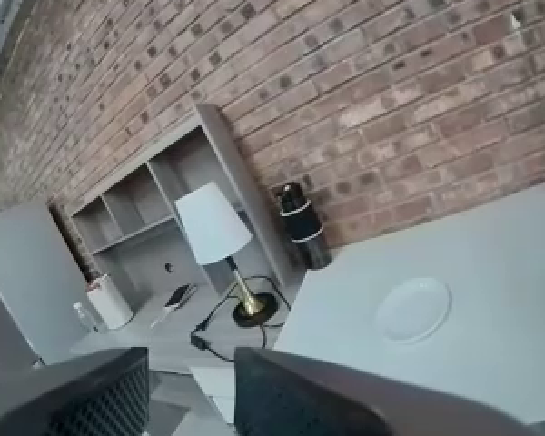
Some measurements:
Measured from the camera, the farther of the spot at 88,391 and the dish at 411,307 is the dish at 411,307.
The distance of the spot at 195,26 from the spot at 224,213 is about 0.62 m.
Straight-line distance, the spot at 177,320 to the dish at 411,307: 0.71 m.
